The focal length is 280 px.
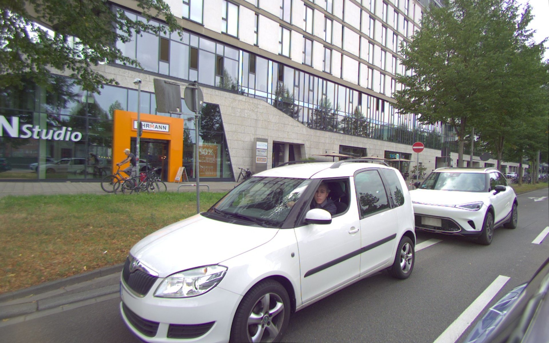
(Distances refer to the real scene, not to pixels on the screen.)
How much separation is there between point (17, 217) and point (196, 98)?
4855 mm

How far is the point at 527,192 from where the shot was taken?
70.6ft

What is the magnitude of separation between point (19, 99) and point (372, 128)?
33.6 meters

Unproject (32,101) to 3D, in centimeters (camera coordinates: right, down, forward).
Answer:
(-2095, -564, 2494)

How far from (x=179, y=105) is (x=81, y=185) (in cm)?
1143

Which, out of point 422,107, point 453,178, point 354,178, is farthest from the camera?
point 422,107

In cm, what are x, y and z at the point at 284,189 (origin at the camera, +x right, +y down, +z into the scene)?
(22, 31, 436)

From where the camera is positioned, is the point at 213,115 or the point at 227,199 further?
the point at 213,115

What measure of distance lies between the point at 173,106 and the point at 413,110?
53.3 ft

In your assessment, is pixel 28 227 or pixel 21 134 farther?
pixel 21 134

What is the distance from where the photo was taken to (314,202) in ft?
15.8

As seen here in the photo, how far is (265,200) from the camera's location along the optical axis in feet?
13.6

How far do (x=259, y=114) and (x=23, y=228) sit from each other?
61.8 feet

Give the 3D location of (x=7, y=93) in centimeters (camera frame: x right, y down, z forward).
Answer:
(-2217, -607, 2388)

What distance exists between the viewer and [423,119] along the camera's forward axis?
19.5 m

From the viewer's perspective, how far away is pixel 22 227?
5517 mm

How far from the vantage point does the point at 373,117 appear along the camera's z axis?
113ft

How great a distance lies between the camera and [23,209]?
23.9ft

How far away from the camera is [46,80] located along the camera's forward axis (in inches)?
261

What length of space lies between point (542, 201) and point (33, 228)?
21.5 m

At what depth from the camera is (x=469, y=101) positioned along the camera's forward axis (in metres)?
14.2

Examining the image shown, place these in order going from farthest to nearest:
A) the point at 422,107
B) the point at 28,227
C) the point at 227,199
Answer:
1. the point at 422,107
2. the point at 28,227
3. the point at 227,199
